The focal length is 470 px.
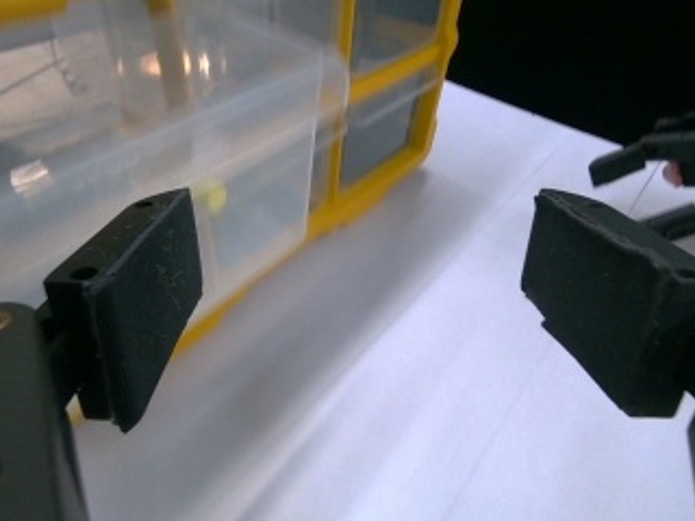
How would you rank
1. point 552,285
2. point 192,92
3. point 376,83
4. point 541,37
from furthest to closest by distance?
point 541,37 → point 376,83 → point 192,92 → point 552,285

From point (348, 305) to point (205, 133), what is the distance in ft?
0.69

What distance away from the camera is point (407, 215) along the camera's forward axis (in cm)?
41.2

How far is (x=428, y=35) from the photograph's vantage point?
0.37 m

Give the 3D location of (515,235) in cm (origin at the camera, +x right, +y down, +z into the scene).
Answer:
(14.4, -2.1, 41.0)

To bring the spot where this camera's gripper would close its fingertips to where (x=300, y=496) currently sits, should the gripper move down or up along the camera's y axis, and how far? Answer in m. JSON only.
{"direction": "down", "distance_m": 0.125}

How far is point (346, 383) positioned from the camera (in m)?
0.29

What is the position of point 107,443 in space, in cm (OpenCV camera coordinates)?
(-12.9, 9.8, 24.7)

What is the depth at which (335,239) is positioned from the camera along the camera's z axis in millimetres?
379

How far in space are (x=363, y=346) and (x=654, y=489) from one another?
0.590 feet

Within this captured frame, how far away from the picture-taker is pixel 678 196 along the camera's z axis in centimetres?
46.8

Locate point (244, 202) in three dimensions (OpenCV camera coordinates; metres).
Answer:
(-0.037, -0.021, 0.169)

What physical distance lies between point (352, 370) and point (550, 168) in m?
0.33

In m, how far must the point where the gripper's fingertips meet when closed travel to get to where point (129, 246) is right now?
0.05

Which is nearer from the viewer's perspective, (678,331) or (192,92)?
(678,331)

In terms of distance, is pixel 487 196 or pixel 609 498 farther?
pixel 487 196

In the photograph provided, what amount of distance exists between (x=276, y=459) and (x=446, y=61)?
1.076 feet

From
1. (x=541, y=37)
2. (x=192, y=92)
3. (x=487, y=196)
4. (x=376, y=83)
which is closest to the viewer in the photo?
(x=192, y=92)

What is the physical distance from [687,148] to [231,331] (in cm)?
36.6

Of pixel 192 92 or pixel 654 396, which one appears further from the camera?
pixel 192 92

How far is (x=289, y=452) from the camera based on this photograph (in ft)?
0.84

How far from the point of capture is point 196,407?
0.877 ft

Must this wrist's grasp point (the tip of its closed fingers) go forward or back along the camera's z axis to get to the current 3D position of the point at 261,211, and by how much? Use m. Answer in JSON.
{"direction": "forward", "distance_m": 0.070}

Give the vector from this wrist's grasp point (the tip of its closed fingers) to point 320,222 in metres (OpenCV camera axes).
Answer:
(-0.022, -0.024, 0.251)

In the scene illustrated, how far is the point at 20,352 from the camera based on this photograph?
0.202 feet

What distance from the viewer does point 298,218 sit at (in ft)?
0.64

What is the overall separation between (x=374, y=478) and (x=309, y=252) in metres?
0.17
